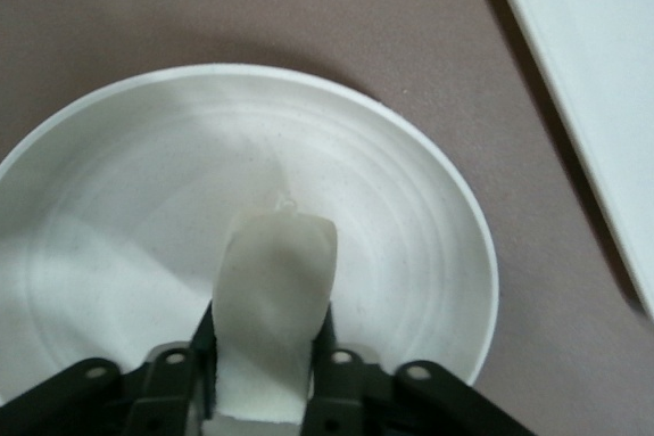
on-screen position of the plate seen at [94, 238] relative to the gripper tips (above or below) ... above
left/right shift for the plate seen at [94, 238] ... left 2.6 in
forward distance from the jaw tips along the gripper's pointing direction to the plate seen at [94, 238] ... 0.3 in
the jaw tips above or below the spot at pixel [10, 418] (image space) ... above
